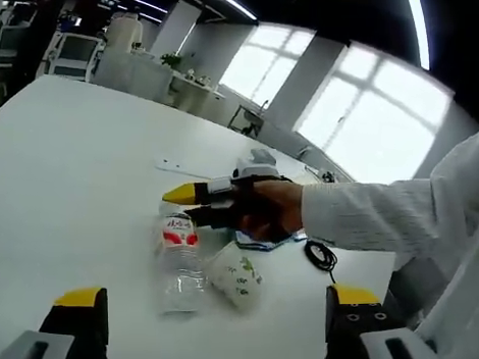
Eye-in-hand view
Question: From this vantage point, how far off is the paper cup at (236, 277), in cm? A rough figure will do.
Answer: 26 cm

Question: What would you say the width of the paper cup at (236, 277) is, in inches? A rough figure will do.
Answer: 2 in

